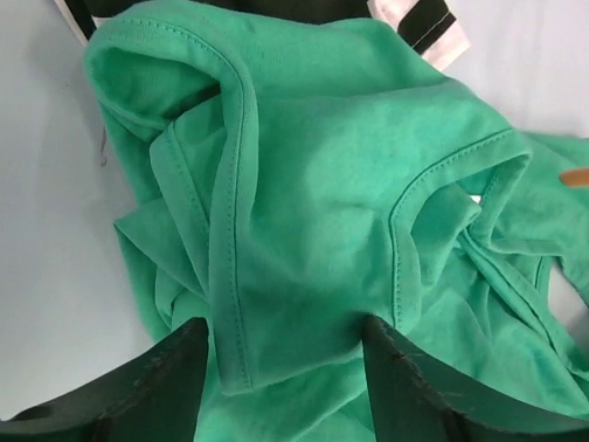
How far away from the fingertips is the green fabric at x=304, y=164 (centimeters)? approx. 5 cm
